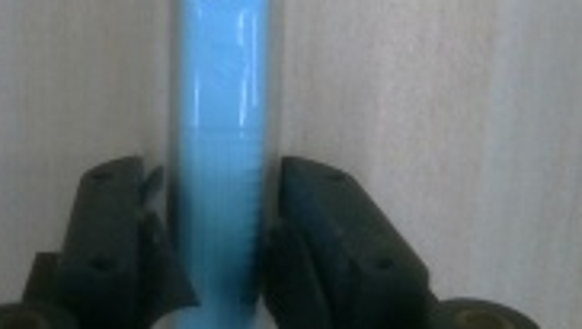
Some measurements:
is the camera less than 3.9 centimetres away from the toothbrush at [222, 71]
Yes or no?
No
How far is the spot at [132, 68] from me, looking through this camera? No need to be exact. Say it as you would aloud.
Eleven centimetres
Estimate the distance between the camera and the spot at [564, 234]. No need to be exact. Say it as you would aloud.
Twelve centimetres
